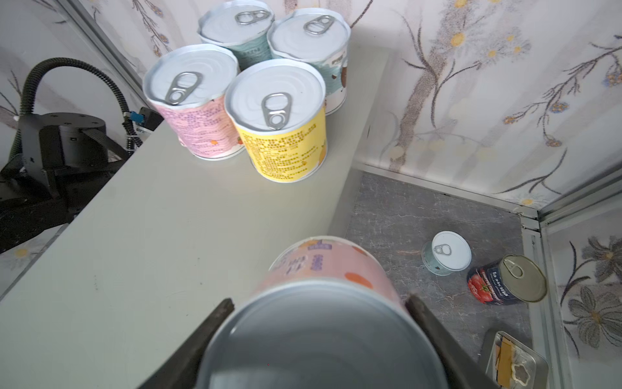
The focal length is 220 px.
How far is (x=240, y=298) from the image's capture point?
0.156m

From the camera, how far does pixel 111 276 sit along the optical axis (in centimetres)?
16.7

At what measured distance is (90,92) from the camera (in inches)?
23.61

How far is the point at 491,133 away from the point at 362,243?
34.8 cm

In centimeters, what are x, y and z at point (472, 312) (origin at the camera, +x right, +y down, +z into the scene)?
(31.1, 23.9, 44.8)

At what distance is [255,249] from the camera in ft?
0.563

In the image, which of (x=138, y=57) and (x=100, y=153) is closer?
(x=100, y=153)

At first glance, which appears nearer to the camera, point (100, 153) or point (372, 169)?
point (100, 153)

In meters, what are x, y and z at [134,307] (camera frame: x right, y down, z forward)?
(-0.132, 0.081, 0.157)

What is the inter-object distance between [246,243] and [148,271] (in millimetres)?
75

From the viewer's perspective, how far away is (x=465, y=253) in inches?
17.45

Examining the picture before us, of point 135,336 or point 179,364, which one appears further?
point 135,336

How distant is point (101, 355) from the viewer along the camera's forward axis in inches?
5.67

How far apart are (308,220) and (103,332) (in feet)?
0.514

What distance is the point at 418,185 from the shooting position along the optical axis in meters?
0.601

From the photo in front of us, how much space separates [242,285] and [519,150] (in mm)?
588

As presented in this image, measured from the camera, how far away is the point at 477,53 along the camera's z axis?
35.9 centimetres

